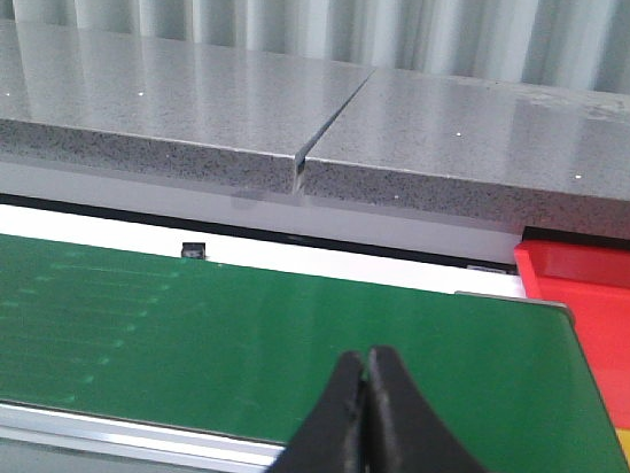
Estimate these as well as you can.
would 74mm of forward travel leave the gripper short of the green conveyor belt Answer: Yep.
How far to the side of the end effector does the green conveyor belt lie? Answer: Left: 130mm.
